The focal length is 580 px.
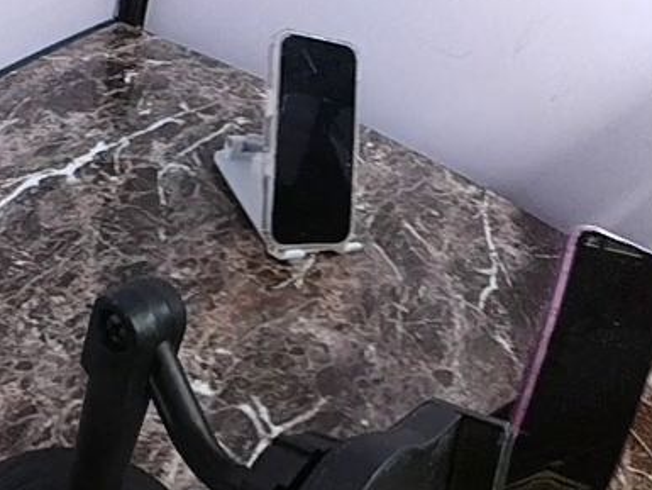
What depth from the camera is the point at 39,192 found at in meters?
0.384

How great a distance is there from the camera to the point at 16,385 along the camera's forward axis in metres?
0.271

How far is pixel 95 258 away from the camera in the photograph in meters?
0.358

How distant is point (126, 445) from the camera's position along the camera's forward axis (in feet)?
0.470

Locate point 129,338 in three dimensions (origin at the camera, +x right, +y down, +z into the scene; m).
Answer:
(-0.043, 0.020, 0.122)

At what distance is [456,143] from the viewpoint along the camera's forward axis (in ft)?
2.235

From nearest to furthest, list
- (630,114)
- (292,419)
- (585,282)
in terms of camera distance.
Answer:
(585,282)
(292,419)
(630,114)

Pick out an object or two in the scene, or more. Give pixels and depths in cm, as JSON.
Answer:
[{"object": "silver stand", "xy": [244, 168], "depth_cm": 47.0}]

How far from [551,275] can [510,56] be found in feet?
0.804

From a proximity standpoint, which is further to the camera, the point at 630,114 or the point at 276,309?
the point at 630,114

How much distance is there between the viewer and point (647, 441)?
1.368 ft

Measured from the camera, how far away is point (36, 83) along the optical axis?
1.585 feet

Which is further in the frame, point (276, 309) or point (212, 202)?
point (212, 202)

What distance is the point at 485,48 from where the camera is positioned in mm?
609

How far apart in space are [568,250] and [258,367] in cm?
19.2

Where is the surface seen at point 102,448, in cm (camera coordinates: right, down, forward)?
(-6.0, 5.5, 14.2)

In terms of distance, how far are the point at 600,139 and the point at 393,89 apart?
250 millimetres

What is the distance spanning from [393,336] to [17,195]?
28.6 cm
